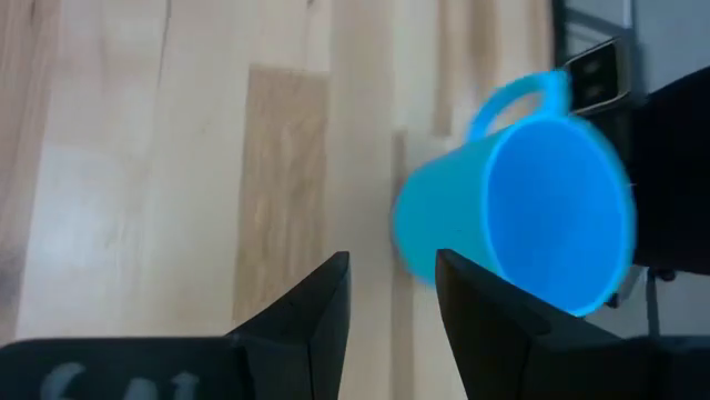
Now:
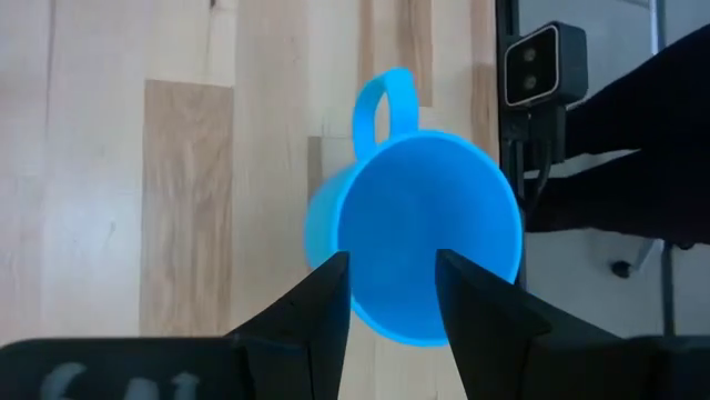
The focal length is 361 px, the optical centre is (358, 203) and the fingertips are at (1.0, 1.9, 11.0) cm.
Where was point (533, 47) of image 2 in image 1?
[594, 60]
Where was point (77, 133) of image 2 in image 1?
[183, 113]
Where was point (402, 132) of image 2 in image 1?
[539, 114]
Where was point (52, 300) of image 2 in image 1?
[151, 283]
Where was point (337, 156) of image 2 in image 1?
[418, 150]
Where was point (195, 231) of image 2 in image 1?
[290, 214]
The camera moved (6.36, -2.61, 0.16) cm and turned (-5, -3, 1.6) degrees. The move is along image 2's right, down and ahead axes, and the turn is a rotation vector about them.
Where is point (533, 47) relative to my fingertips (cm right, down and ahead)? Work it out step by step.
Same point in image 1: (594, 60)
Lens distortion: small
Without the rotation = (594, 60) rotated by (5, 3, -1.6) degrees = (628, 8)
Shift in x = 628 - 533 = 95 px
Pixels from centre = 628 - 358 = 270 px
Depth = (focal length × move right - pixels from centre × move ahead) / shift = (361 × 6.36 - 270 × 0.16) / 95 = (2295.96 - 43.2) / 95 = 2252.76 / 95 = 23.7 cm
Right of the camera = (x - centre x) × depth / focal length = (533 - 358) × 23.7 / 361 = 11.5 cm
Down from the camera = (y - centre y) × depth / focal length = (47 - 203) × 23.7 / 361 = -10.2 cm
From the fingertips = (right, down, depth) - fingertips = (11.5, -10.2, 23.7) - (1.0, 1.9, 11.0) = (10.5, -12.1, 12.7) cm
Between the fingers? no
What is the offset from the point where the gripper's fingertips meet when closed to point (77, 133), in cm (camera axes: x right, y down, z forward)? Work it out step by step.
Same point in image 1: (183, 113)
Lens distortion: small
Without the rotation = (183, 113) rotated by (5, 3, -1.6) degrees = (199, 86)
Shift in x = 199 - 77 = 122 px
Pixels from centre = 199 - 358 = -159 px
Depth = (focal length × move right - pixels from centre × move ahead) / shift = (361 × 6.36 - (-159) × 0.16) / 122 = (2295.96 - (-25.44)) / 122 = 2321.4 / 122 = 19.0 cm
Right of the camera ≈ -15.0 cm
Down from the camera ≈ -3.8 cm
From the fingertips = (right, down, depth) - fingertips = (-15.0, -3.8, 19.0) - (1.0, 1.9, 11.0) = (-16.0, -5.7, 8.0) cm
Between the fingers? no
